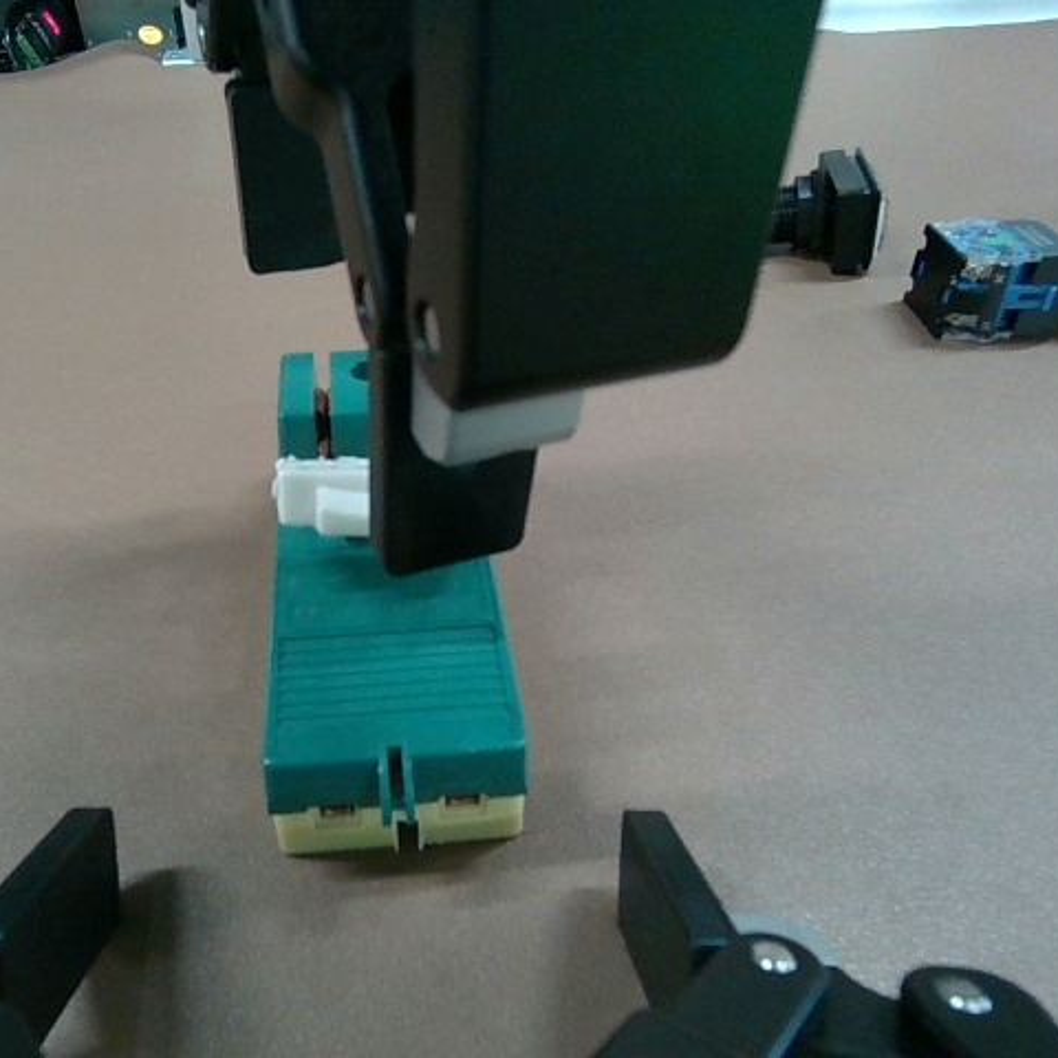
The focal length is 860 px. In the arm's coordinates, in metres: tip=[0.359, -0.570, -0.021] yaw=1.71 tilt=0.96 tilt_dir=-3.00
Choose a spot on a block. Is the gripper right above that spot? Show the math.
Block: pixel (386, 684)
Where the gripper would land: (372, 861)
Gap right in the image ≈ 0.005 m
Gap up in the image ≈ 0.011 m
Image right, in the arm's axes = (cos(yaw), sin(yaw)) = (cos(1.71), sin(1.71)) = (-0.139, 0.990)
Image up, in the arm's axes = (-sin(yaw), cos(yaw)) = (-0.990, -0.139)
Move = gap right * image right + gap up * image up = 0.005 * (-0.139, 0.990) + 0.011 * (-0.990, -0.139) = (-0.012, 0.003) m
Target = tip + move = (0.359, -0.570) + (-0.012, 0.003) = (0.347, -0.567) m
Length of the move = sqrt((-0.012)^2 + 0.003^2) = 0.012 m
Lined up (within 0.02 m)? 0.012 < 0.02, so yes
